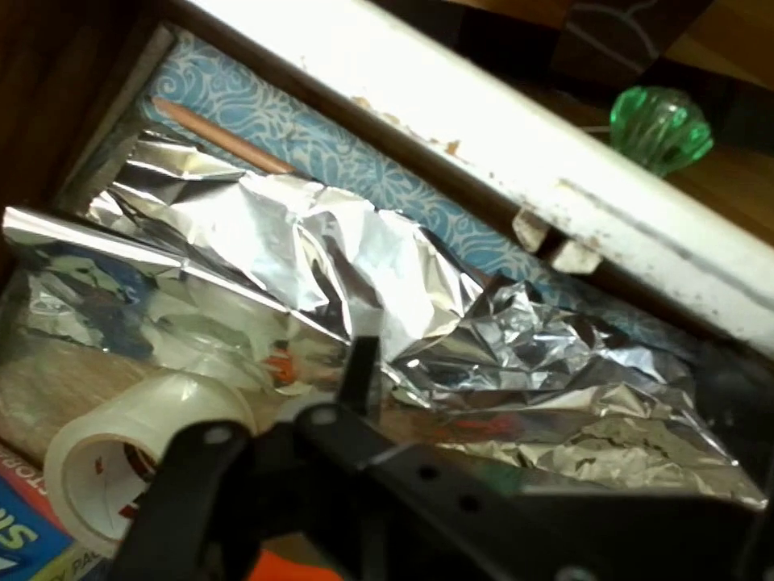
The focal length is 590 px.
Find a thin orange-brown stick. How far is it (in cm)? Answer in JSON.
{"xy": [224, 137], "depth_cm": 23.6}
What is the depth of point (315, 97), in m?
0.233
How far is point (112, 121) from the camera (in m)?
0.242
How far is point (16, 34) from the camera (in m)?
0.194
